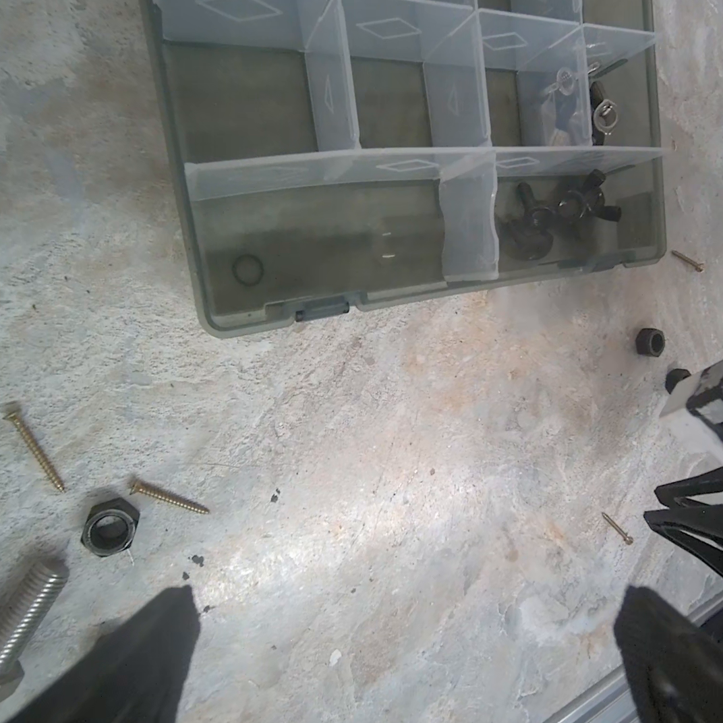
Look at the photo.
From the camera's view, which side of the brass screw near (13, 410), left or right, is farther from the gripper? Left.
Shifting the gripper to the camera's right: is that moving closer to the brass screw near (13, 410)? No.
